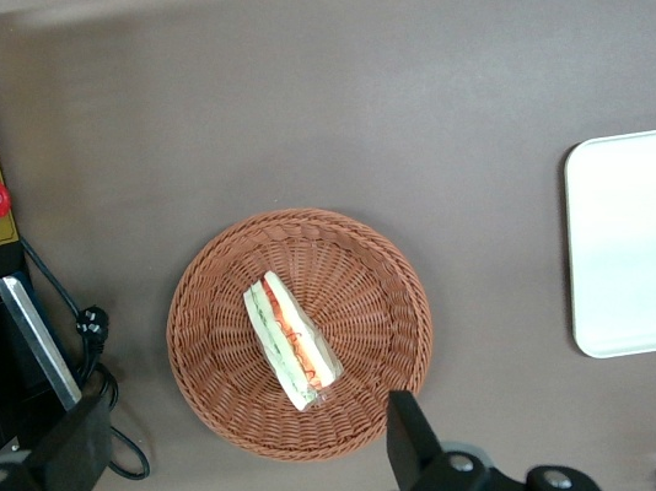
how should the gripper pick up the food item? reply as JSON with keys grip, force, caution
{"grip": "pinch across the narrow width", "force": "low", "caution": "soft, squeezing too hard will crush it"}
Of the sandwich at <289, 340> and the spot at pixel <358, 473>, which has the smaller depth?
sandwich at <289, 340>
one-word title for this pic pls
Lunch
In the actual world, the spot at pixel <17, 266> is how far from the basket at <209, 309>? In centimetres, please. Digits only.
22
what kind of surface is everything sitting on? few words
smooth plain grey surface
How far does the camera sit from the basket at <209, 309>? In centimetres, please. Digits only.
56
